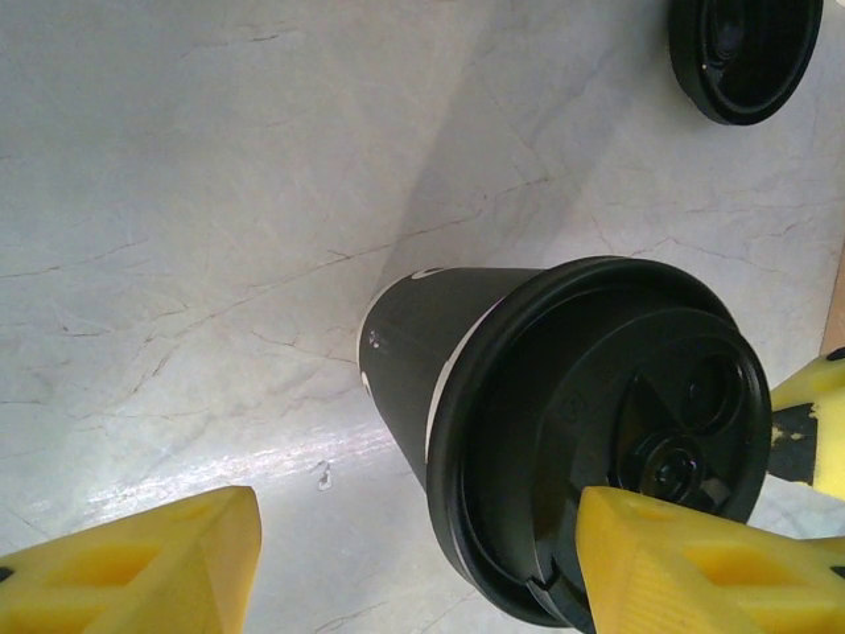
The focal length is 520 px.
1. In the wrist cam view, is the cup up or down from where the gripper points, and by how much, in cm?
0.8 cm up
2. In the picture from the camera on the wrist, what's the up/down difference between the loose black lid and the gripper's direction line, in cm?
7.9 cm up
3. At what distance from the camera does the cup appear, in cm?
around 13.3 cm
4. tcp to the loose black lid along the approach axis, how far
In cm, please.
around 21.3 cm
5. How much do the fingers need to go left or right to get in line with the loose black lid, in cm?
16.0 cm right
